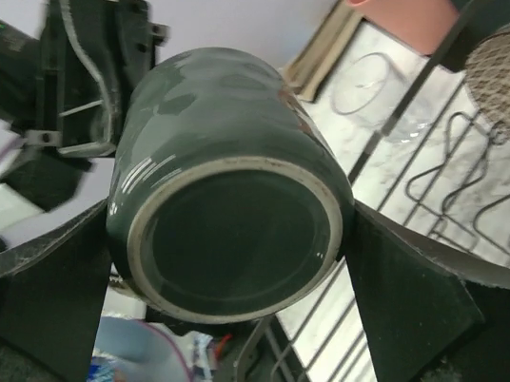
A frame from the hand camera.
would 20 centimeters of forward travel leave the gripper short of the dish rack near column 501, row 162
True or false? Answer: False.
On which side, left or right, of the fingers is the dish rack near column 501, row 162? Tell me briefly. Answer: Measured against the claw, the dish rack near column 501, row 162 lies right.
